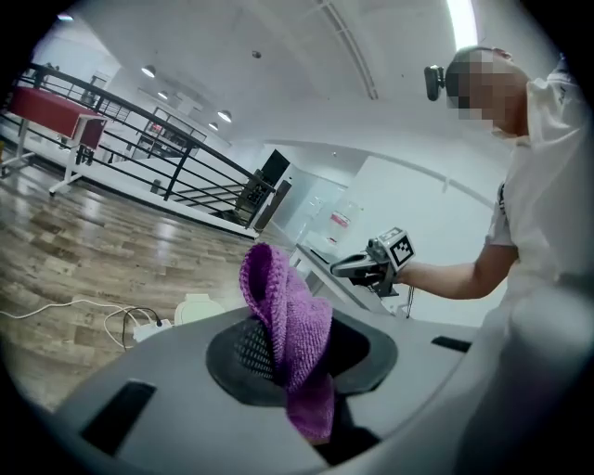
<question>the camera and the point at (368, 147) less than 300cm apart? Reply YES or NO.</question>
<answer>YES</answer>
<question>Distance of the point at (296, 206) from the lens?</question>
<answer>approx. 479cm</answer>
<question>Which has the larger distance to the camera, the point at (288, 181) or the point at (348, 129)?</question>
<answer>the point at (288, 181)</answer>
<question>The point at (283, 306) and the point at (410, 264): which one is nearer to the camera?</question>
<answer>the point at (283, 306)</answer>
